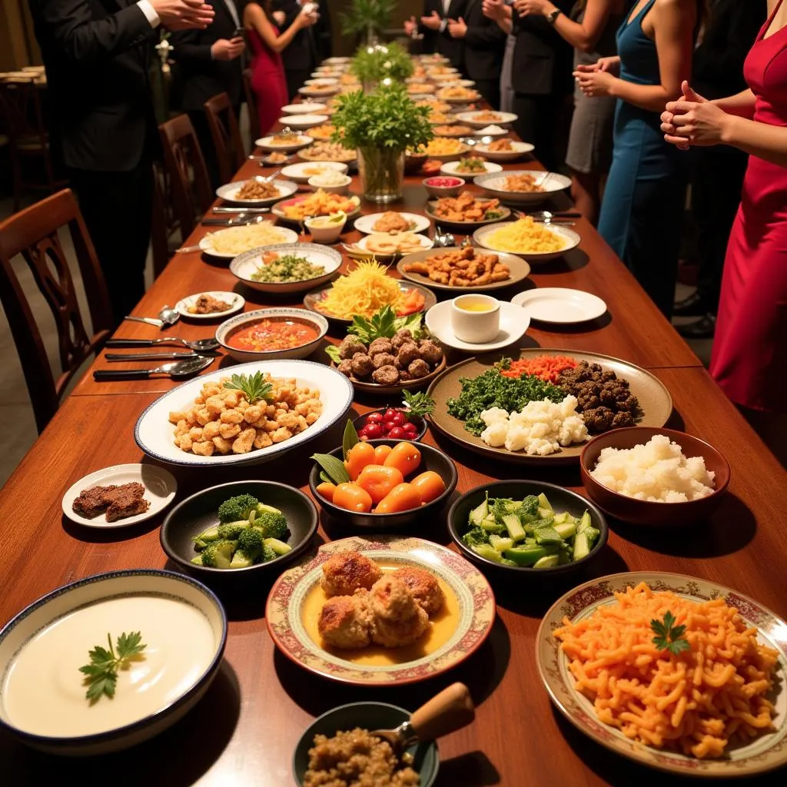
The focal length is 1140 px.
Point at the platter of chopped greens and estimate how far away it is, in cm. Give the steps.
Pixel: (548, 385)
Opposite edges: (434, 408), (670, 396)
Apparent size = √((670 − 434)² + (408 − 396)²) = 236 px
Physical size ≈ 35.8 cm
Distance from the camera = focal length × physical size ÷ apparent size = 1140 × 35.8 ÷ 236 = 172.9 cm
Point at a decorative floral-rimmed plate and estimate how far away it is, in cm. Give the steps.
Pixel: (386, 555)
Opposite edges: (265, 619), (493, 602)
Apparent size = √((493 − 265)² + (619 − 602)²) = 229 px
Physical size ≈ 26.8 cm
Distance from the camera = focal length × physical size ÷ apparent size = 1140 × 26.8 ÷ 229 = 133.4 cm
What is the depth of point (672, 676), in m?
1.202
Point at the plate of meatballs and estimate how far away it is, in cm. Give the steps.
Pixel: (380, 610)
Opposite edges: (265, 615), (493, 605)
Apparent size = √((493 − 265)² + (615 − 605)²) = 228 px
Physical size ≈ 26.5 cm
Distance from the camera = focal length × physical size ÷ apparent size = 1140 × 26.5 ÷ 228 = 132.5 cm
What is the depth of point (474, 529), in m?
1.469
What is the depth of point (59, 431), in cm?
177.3
